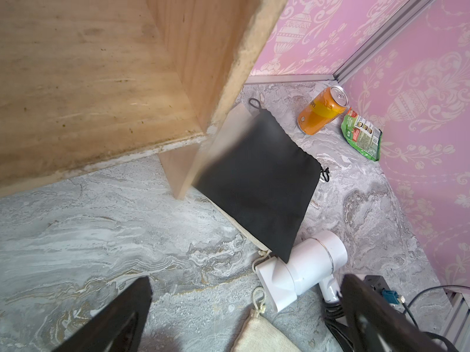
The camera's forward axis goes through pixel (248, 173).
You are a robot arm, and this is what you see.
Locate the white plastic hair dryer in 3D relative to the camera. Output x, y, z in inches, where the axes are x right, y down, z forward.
[5.1, 5.5, 14.0]

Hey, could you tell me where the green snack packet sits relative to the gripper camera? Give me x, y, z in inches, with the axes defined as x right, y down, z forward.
[13.5, -4.2, 23.3]

